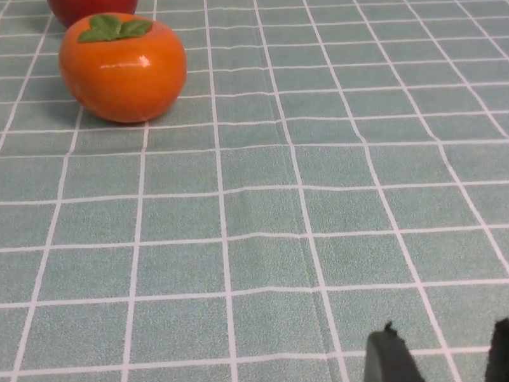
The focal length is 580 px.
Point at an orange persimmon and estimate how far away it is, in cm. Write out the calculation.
Pixel: (121, 55)
Endpoints: (60, 68), (186, 68)
Size in pixels = 186 − 60 = 126 px
Actual size ≈ 8.4 cm
Depth = focal length × actual size / size in pixels = 580 × 8.4 / 126 = 38.7 cm
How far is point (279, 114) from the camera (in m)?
0.43
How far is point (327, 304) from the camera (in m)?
0.29
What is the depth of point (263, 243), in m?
0.33
